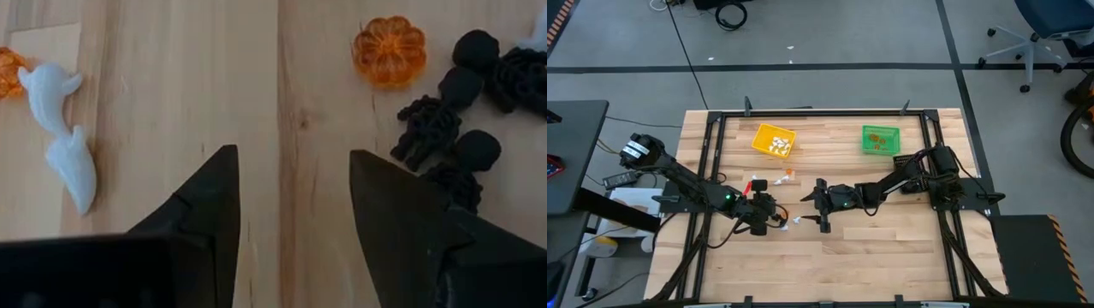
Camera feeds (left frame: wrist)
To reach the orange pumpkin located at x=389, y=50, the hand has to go right.
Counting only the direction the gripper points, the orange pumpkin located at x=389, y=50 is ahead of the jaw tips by 0.03 metres.
